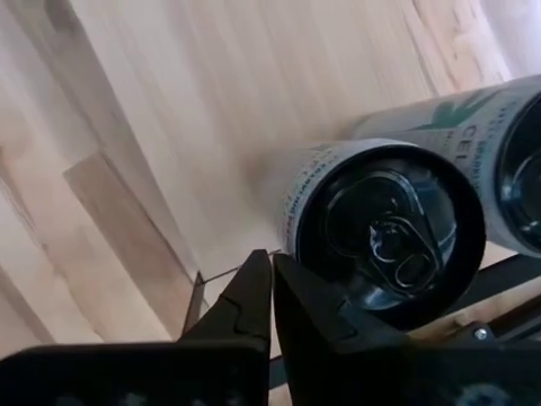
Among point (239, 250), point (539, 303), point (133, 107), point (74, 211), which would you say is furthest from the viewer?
point (539, 303)

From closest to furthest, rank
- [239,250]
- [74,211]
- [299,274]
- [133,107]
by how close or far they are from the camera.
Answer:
[299,274] → [133,107] → [239,250] → [74,211]

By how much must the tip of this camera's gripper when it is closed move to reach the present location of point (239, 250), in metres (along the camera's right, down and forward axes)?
(-0.026, 0.016, 0.154)

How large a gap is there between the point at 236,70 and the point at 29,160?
18.3 cm

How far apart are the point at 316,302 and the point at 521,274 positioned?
343 mm

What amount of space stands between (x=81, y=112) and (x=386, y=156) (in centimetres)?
24.9

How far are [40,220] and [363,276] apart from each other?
0.274 m

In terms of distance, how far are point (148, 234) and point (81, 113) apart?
0.110 m

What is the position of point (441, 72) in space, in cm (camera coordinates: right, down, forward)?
(13.8, -10.6, 30.4)

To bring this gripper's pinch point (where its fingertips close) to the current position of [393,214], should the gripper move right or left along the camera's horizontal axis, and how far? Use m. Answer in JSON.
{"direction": "right", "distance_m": 0.039}

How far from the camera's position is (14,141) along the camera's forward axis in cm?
27.6

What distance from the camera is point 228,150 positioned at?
0.250 metres

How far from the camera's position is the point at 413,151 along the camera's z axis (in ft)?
0.411

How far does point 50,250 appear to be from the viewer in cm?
29.3

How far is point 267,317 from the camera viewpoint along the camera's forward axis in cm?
6.6

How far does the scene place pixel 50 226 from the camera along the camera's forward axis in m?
0.290

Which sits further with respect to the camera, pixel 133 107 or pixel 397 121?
pixel 133 107

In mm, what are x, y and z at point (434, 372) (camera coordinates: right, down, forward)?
(16, 16, 36)

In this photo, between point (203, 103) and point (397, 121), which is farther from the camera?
point (203, 103)

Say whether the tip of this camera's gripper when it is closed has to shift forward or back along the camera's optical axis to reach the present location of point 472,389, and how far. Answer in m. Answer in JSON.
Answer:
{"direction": "back", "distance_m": 0.072}

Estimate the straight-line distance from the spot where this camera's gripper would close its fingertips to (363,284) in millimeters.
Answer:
37

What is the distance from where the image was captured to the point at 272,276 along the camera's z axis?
88 millimetres

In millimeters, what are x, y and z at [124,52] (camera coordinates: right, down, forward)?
(-97, -100, 234)

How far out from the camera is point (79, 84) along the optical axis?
0.274 meters

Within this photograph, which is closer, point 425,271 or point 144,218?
point 425,271

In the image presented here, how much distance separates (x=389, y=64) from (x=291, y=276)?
214 millimetres

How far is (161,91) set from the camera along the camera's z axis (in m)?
0.240
